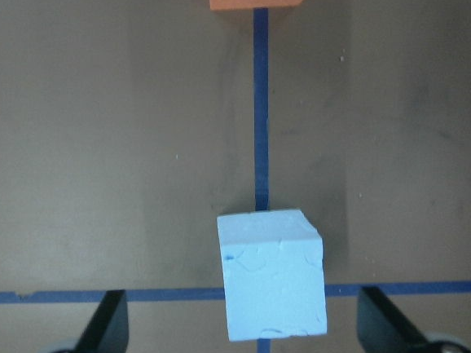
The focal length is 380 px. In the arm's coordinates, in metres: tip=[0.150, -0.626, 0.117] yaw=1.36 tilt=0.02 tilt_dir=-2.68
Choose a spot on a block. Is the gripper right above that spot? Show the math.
Block: at (270, 249)
Where the gripper would land: (234, 249)
Gap right in the image: about 0.021 m
Gap up in the image: about 0.000 m
Image right, in the arm's axes = (cos(yaw), sin(yaw)) = (cos(1.36), sin(1.36)) = (0.209, 0.978)
Image up, in the arm's axes = (-sin(yaw), cos(yaw)) = (-0.978, 0.209)
Move = gap right * image right + gap up * image up = 0.021 * (0.209, 0.978) + 0.000 * (-0.978, 0.209) = (0.004, 0.021) m
New position = tip + move = (0.150, -0.626) + (0.004, 0.021) = (0.154, -0.605) m
Length of the move = sqrt(0.004^2 + 0.021^2) = 0.021 m
Lined up (within 0.02 m)? 0.021 >= 0.02, so no
